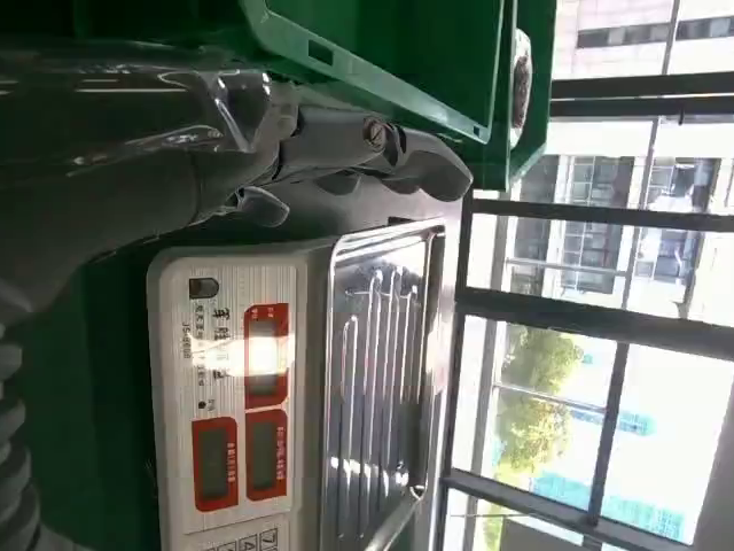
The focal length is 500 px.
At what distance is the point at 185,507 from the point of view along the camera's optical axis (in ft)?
0.981

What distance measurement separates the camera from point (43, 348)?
0.793 ft

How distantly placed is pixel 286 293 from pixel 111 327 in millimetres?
102

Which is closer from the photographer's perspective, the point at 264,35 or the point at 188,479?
the point at 264,35

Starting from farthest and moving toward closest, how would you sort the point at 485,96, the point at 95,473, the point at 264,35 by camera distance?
the point at 485,96 > the point at 95,473 > the point at 264,35

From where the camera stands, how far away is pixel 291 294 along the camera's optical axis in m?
0.307

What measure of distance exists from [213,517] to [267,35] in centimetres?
28.1

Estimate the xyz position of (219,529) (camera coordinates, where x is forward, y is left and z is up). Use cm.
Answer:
(31.4, 9.5, -16.4)

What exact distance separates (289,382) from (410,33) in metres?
0.392

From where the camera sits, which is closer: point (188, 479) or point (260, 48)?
point (260, 48)

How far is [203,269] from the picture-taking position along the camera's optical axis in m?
0.277

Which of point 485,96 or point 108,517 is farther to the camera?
point 485,96

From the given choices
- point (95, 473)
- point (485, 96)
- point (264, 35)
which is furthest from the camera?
point (485, 96)

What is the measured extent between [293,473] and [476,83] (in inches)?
15.75

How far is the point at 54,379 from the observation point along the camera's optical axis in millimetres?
249

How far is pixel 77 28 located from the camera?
22.0 centimetres

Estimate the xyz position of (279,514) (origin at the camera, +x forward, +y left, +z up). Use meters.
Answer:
(0.336, 0.060, -0.164)

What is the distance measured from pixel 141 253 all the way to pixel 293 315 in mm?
98

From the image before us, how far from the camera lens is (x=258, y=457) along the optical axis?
319mm

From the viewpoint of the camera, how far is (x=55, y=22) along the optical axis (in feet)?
0.732

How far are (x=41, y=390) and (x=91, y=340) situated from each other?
35mm

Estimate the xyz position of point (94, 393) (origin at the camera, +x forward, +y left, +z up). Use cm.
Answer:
(27.0, 15.4, -6.7)

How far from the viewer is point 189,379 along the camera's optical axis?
0.285 metres
